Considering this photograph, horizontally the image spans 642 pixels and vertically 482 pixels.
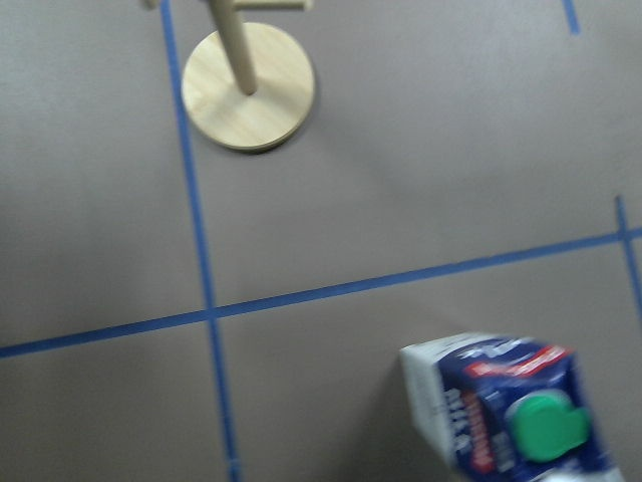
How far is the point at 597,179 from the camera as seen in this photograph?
0.450 metres

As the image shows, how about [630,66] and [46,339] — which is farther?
[630,66]

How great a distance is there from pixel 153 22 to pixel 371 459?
18.36 inches

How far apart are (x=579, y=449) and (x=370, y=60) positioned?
36.9 centimetres

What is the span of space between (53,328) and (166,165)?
0.184 m

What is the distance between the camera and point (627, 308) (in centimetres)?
43.8

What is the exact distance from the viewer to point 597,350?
0.434 m

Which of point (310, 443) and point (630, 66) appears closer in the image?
point (310, 443)

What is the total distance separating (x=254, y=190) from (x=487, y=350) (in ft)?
0.817

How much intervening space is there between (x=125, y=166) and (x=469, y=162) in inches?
13.02

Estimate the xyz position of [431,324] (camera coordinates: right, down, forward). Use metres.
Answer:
(0.103, 0.076, 0.435)

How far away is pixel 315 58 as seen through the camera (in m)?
0.458

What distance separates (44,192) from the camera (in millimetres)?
442

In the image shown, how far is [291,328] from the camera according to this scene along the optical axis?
433 mm

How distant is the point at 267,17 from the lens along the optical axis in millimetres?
463

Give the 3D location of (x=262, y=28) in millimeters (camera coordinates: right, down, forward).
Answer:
(-57, -208, 452)

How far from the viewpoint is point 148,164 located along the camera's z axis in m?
0.446

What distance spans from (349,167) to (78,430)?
1.140 ft

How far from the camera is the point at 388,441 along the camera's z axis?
16.67 inches

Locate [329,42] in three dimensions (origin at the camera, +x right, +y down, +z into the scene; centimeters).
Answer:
(0.8, -19.8, 46.1)

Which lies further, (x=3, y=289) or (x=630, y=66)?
(x=630, y=66)
